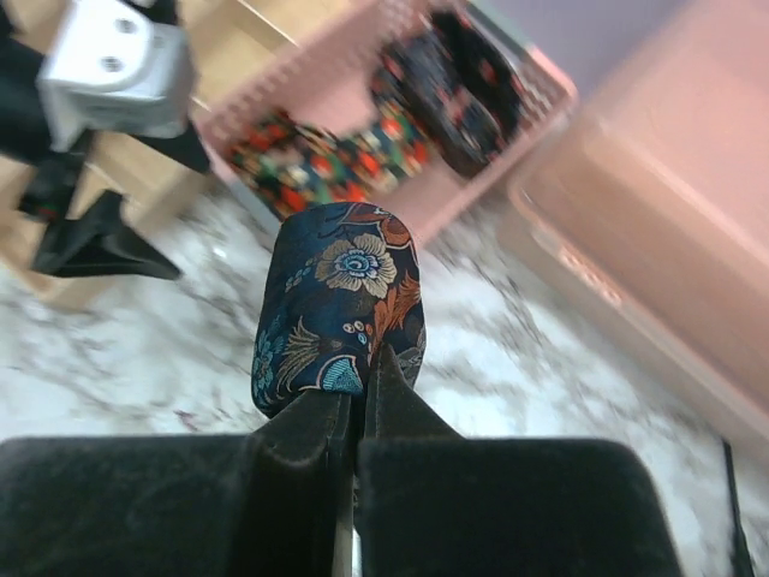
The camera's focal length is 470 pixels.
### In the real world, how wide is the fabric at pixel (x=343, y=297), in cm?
4.7cm

